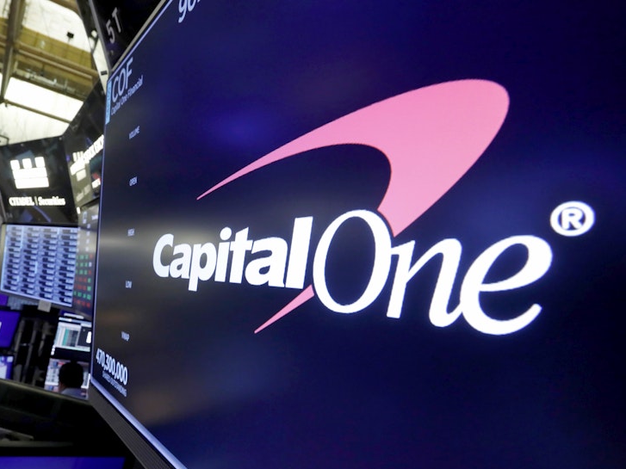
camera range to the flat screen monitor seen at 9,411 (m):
1.451
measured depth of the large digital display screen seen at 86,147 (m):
2.209
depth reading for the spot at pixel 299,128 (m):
0.722
